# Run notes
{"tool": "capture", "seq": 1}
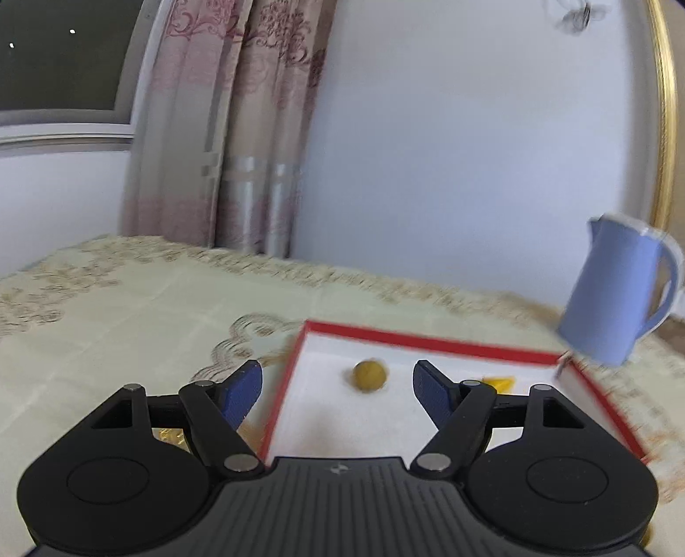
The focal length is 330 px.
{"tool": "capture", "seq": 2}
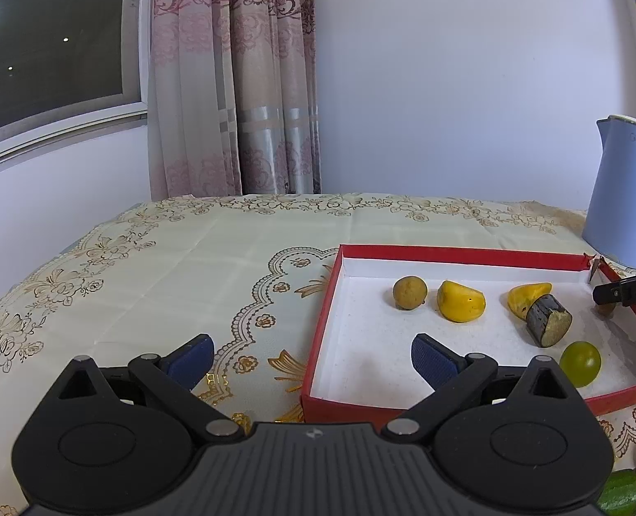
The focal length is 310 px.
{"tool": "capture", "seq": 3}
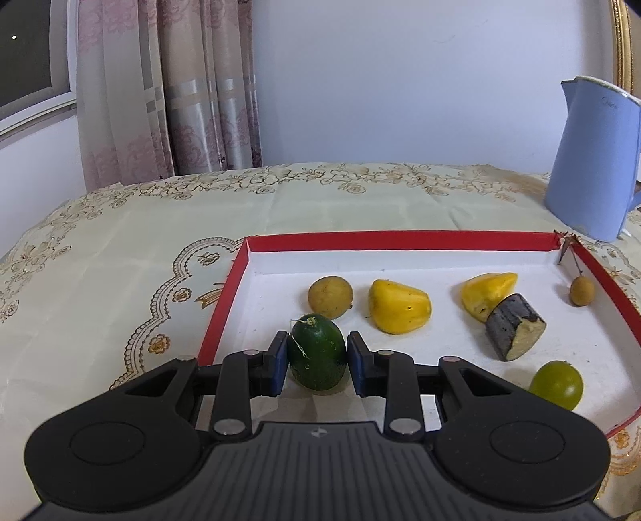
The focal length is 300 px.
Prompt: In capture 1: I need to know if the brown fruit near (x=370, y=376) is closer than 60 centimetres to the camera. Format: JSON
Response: {"estimate": true}

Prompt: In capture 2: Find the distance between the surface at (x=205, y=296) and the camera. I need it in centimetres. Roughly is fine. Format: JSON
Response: {"estimate_cm": 29}

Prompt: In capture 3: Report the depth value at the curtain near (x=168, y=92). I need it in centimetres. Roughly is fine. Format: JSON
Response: {"estimate_cm": 62}

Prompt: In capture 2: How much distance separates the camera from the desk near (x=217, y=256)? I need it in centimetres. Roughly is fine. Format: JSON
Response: {"estimate_cm": 36}

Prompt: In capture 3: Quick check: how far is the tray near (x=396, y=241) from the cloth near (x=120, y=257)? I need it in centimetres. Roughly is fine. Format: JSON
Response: {"estimate_cm": 28}

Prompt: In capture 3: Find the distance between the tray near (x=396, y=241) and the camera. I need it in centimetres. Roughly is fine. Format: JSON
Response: {"estimate_cm": 24}

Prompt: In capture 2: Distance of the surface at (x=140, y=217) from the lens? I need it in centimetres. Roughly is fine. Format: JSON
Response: {"estimate_cm": 51}

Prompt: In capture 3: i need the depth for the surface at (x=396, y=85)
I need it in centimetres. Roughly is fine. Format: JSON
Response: {"estimate_cm": 87}

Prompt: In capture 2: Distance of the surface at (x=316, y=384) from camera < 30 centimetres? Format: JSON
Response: {"estimate": true}

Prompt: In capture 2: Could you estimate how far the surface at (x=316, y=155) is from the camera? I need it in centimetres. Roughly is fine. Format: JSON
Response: {"estimate_cm": 126}

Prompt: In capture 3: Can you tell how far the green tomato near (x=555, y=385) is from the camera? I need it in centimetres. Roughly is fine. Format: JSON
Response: {"estimate_cm": 11}

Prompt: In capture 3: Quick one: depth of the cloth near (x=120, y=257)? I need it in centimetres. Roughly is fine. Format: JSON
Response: {"estimate_cm": 28}

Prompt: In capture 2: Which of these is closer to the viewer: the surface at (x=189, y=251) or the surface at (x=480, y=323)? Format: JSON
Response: {"estimate": "surface at (x=480, y=323)"}

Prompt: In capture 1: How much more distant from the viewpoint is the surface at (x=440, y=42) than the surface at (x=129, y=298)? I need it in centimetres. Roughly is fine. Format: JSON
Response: {"estimate_cm": 61}

